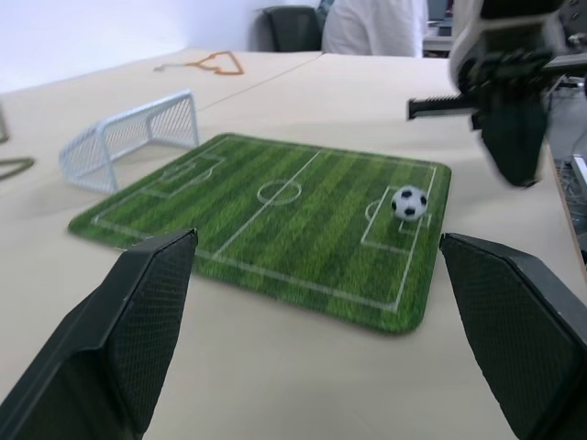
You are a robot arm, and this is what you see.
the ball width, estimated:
22 millimeters
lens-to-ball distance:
229 millimeters
